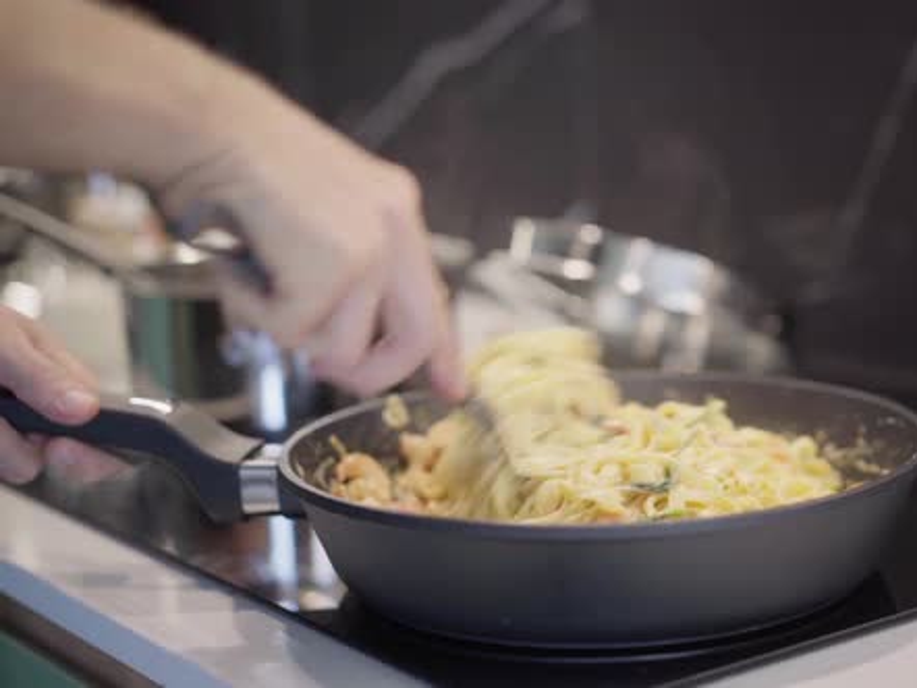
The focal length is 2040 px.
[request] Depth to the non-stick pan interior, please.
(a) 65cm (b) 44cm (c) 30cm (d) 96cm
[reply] (d)
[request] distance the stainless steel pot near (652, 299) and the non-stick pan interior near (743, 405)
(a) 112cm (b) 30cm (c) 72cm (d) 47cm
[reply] (b)
